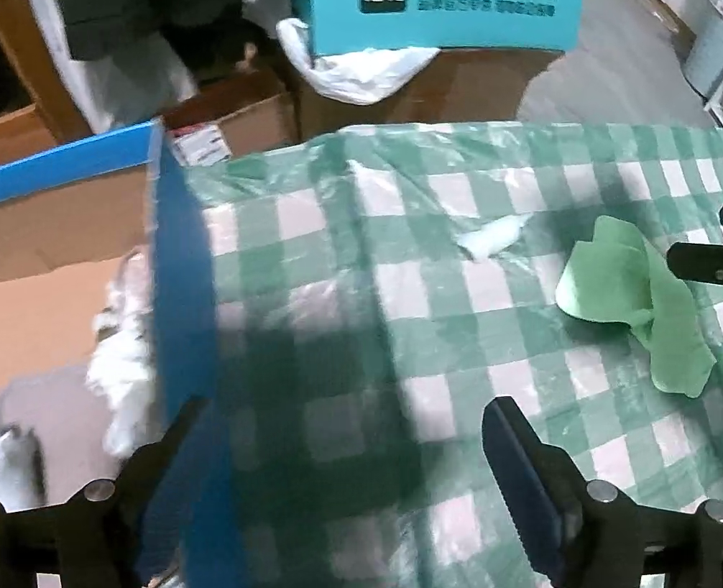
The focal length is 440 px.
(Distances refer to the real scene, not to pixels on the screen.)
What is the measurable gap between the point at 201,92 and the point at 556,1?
55.1cm

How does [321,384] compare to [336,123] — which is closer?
[321,384]

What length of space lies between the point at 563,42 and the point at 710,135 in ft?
0.74

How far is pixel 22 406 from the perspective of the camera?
0.657ft

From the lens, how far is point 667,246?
0.30m

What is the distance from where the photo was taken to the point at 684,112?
914 mm

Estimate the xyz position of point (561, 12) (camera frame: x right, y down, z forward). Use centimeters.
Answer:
(25.0, -34.4, 42.1)

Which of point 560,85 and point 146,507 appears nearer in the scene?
point 146,507

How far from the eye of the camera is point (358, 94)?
1.443 feet

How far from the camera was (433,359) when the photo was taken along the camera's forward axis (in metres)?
0.24

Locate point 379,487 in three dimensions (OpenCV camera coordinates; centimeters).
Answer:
(1.0, 10.1, 21.6)

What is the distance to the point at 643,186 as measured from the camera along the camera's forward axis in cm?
31.5

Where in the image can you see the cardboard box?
(187, 304)

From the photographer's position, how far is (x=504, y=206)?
0.29 meters

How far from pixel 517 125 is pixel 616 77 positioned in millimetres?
953

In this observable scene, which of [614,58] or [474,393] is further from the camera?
[614,58]

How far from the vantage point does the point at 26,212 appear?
0.656 ft

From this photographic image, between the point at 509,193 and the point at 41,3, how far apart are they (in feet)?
1.94
